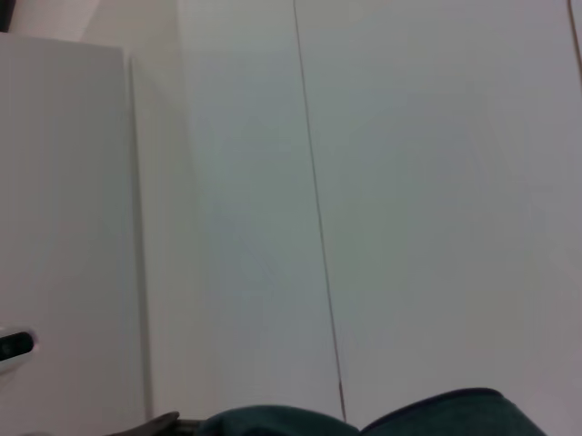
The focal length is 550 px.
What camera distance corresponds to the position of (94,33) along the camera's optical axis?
171.4 cm

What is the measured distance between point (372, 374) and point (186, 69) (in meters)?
0.75

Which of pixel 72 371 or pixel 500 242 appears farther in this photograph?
pixel 72 371

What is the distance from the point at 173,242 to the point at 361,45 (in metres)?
0.71

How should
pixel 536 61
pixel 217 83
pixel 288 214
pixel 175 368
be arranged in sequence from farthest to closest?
pixel 175 368
pixel 217 83
pixel 288 214
pixel 536 61

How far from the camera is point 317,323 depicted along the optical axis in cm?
79.5

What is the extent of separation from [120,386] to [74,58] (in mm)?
866

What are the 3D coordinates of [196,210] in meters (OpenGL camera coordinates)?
(-0.207, 0.021, -1.133)

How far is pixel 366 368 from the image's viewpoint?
712 mm

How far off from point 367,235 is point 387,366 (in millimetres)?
164

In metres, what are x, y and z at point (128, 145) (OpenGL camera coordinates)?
(-0.457, 0.203, -1.500)

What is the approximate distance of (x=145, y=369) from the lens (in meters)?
1.44

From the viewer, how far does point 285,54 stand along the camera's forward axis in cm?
84.2

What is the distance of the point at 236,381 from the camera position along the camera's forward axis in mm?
999

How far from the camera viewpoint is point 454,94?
592 millimetres

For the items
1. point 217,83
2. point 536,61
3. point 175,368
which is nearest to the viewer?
point 536,61

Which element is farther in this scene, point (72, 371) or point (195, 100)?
point (72, 371)

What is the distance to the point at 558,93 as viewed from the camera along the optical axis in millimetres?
501

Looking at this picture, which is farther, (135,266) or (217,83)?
(135,266)

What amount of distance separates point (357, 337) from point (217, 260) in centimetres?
41.1

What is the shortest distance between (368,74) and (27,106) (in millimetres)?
1051

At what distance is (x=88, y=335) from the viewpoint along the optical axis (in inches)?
55.13

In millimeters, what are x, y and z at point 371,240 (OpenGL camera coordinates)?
(94, -25, -700)
